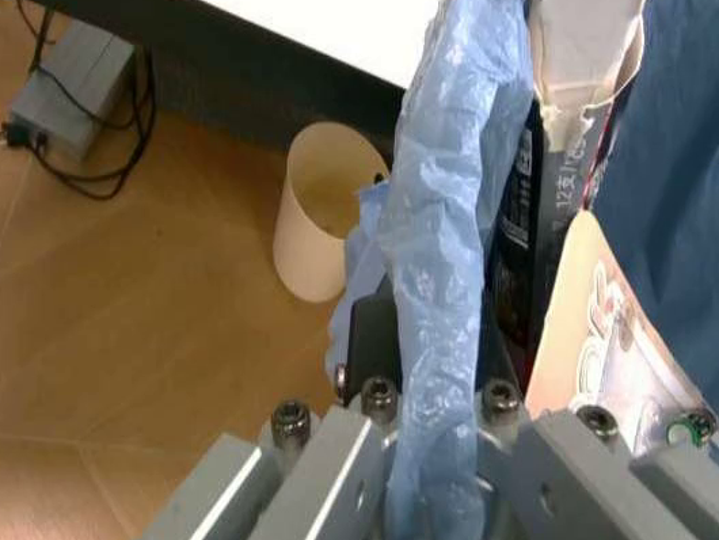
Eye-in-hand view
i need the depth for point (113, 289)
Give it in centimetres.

87.3 centimetres

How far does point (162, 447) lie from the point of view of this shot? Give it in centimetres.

80.3 centimetres

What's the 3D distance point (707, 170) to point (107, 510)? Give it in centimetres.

86.4 centimetres

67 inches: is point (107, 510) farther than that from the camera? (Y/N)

N

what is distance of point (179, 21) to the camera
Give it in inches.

8.3 inches

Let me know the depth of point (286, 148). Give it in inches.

45.1 inches

